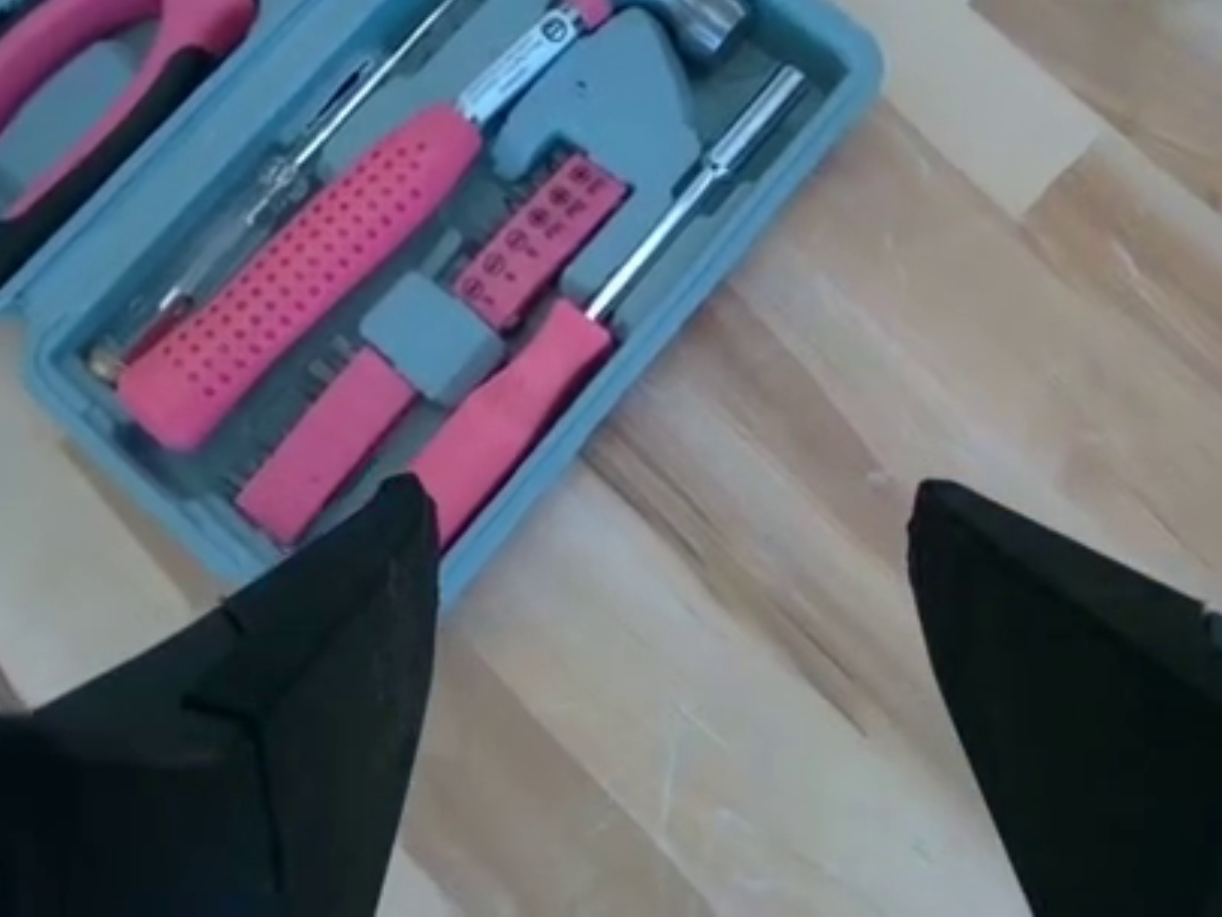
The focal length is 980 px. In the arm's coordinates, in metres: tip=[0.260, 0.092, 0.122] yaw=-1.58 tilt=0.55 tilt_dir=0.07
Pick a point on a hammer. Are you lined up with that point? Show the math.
Hammer: at (194, 375)
Going straight down, the gripper lands at: (676, 554)
Error right in the picture ≈ -0.114 m
Error up in the picture ≈ 0.041 m
Picture right, in the arm's axes = (cos(yaw), sin(yaw)) = (cos(-1.58), sin(-1.58)) = (-0.009, -1.000)
Picture up, in the arm's axes = (-sin(yaw), cos(yaw)) = (1.000, -0.009)
Move = error right × picture right + error up × picture up = -0.114 × (-0.009, -1.000) + 0.041 × (1.000, -0.009) = (0.042, 0.114) m
Goal = tip + move = (0.260, 0.092) + (0.042, 0.114) = (0.302, 0.206) m
Distance to move = √(0.042² + 0.114²) = 0.121 m
Lined up (within 0.02 m)? 0.121 ≥ 0.02, so no
